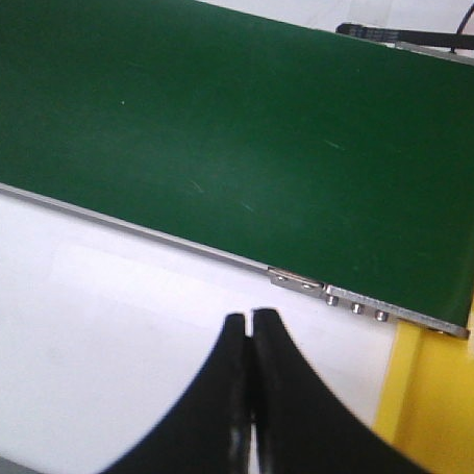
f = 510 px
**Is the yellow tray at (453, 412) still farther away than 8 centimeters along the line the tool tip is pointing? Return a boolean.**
true

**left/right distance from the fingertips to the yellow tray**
12.6 centimeters right

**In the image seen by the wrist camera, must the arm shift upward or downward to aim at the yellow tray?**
down

